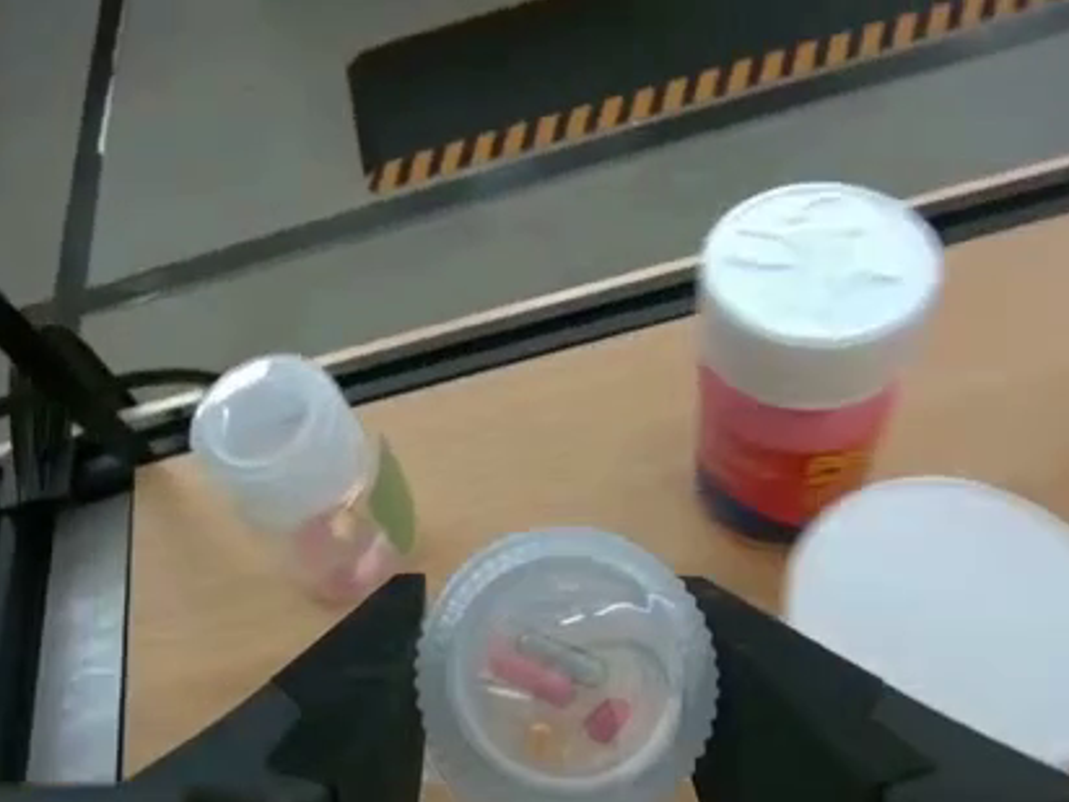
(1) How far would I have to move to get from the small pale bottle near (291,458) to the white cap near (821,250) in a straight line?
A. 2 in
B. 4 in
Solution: B. 4 in
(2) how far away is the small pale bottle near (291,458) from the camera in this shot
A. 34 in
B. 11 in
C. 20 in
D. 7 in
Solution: D. 7 in
